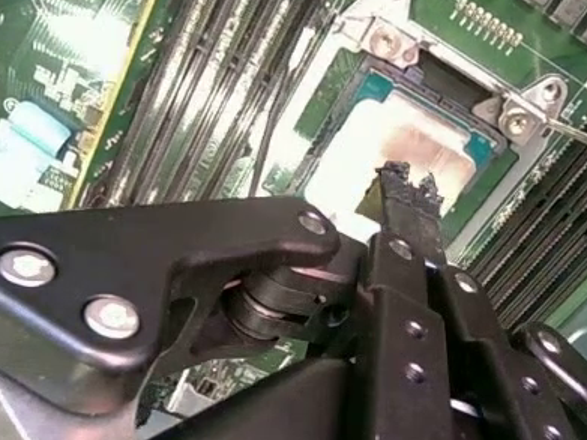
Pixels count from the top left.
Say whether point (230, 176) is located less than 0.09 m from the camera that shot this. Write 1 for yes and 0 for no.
0
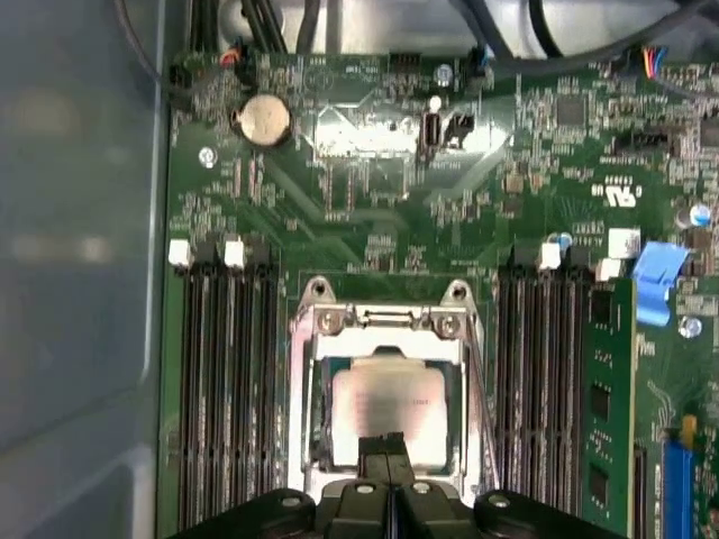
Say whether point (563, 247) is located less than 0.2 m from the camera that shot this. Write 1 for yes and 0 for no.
1
